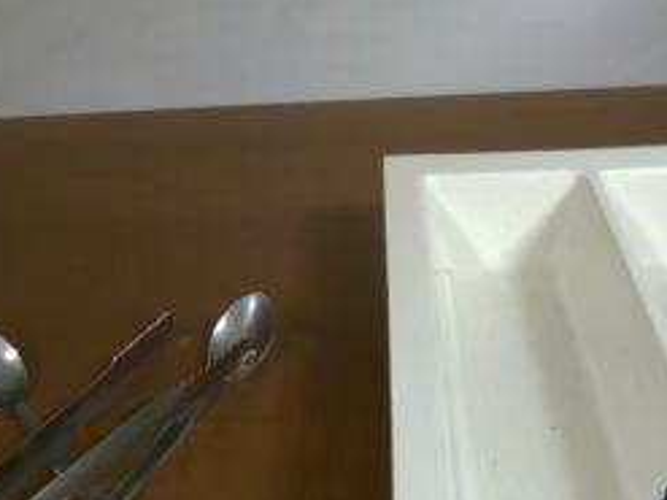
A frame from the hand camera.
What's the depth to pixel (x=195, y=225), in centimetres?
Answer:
48.2 cm from the camera.
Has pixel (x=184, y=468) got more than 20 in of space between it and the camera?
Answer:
no
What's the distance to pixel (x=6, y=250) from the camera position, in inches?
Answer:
Roughly 18.6 in.
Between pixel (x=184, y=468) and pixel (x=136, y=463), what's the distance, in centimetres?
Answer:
approx 1.9 cm
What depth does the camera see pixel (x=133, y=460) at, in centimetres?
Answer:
It's 33.4 cm away.
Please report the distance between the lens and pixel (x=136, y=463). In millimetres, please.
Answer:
Around 332 mm.
